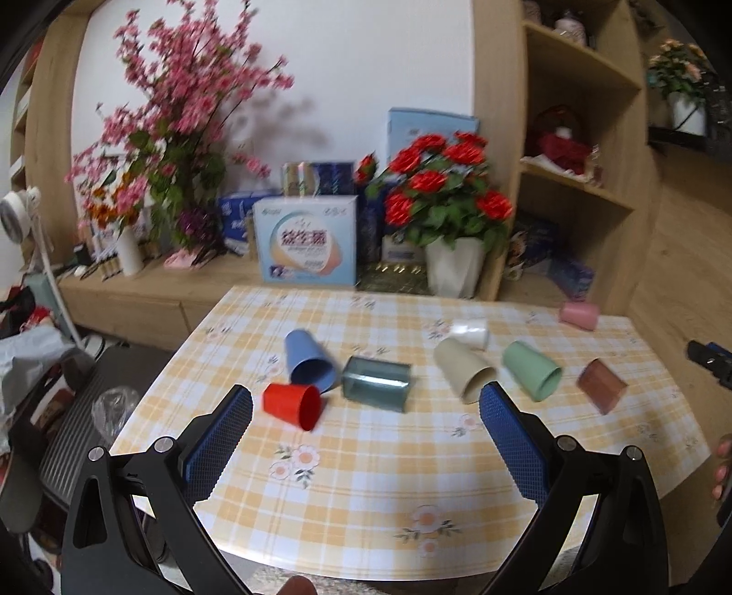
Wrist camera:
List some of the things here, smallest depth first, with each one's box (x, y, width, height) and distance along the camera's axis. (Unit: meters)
- red cup: [263, 384, 59, 48]; 0.331 m
- dark teal transparent cup: [342, 357, 70, 56]; 0.370 m
- green cup: [503, 341, 59, 61]; 0.376 m
- beige cup: [434, 338, 62, 66]; 0.383 m
- blue cup: [285, 330, 52, 64]; 0.440 m
- white cup: [448, 319, 42, 31]; 0.485 m
- red flower potted plant: [367, 132, 146, 166]; 0.518 m
- pink cup: [559, 303, 41, 28]; 0.550 m
- light blue white box: [254, 196, 102, 91]; 0.722 m

